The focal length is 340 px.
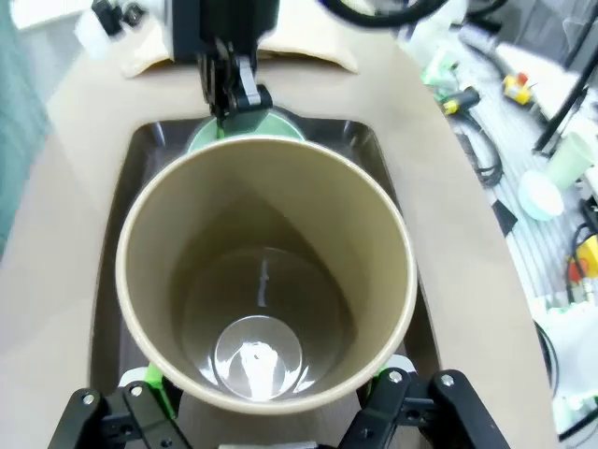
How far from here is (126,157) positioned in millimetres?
331

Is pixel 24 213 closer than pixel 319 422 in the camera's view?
No

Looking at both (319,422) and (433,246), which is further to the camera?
(433,246)

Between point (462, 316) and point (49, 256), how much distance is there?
1.405ft

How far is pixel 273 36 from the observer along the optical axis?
0.541 metres

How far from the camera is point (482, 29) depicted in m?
1.760

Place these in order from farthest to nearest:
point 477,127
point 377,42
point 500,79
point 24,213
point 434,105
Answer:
point 500,79
point 477,127
point 377,42
point 434,105
point 24,213

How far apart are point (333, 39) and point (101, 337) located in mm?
562

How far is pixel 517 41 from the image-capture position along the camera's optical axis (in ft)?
8.605

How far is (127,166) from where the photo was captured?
329 millimetres

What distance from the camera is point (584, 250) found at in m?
0.478

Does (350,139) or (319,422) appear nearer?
(319,422)

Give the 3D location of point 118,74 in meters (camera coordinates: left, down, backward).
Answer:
(0.281, -0.254, -0.458)

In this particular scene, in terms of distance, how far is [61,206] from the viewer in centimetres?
32.3

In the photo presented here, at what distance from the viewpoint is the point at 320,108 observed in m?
0.444

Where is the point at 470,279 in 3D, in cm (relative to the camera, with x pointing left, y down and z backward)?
(-19.1, 5.1, -32.7)

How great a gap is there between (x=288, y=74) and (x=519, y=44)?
3.685 m

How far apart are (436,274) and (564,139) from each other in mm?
507

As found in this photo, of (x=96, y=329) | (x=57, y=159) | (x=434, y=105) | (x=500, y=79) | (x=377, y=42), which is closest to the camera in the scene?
(x=96, y=329)

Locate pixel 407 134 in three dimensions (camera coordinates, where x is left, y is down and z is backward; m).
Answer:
(-0.160, -0.135, -0.438)

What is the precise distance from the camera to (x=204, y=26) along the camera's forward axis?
193 mm

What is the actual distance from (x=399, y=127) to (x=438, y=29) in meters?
0.487

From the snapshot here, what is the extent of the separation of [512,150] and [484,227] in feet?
1.570
